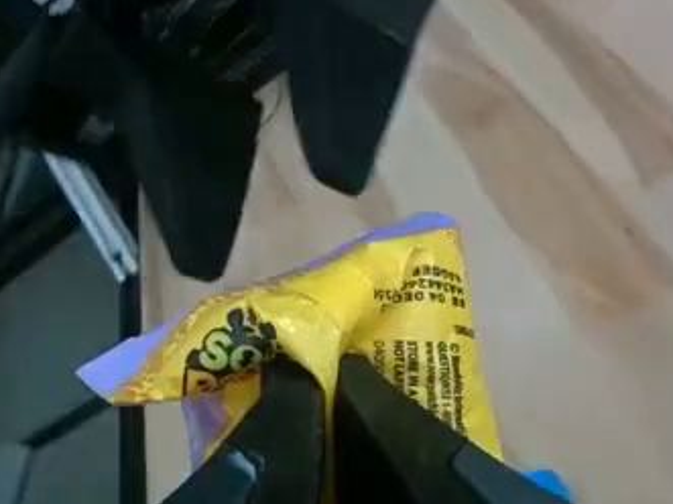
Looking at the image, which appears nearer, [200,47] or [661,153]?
[200,47]

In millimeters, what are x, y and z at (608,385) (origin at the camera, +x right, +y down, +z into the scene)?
(100, 49, 252)

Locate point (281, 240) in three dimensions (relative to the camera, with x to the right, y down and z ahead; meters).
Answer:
(-0.034, -0.007, 0.403)

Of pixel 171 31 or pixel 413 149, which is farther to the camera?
pixel 413 149

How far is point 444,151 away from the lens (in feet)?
1.215

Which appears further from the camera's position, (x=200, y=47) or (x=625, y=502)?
(x=625, y=502)

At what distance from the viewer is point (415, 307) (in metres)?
0.121

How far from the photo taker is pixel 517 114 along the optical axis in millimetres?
357

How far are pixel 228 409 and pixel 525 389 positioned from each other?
190 millimetres

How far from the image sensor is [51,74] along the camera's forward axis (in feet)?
0.571

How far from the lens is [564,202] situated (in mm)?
310

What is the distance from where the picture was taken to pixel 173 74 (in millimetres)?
175

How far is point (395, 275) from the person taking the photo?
0.123 m

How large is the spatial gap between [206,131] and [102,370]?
0.085 meters

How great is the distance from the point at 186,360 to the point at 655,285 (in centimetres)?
22.0

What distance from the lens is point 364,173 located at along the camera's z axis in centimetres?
12.3

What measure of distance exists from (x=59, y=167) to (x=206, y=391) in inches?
17.29

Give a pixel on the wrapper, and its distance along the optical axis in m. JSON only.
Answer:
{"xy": [334, 350], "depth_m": 0.101}
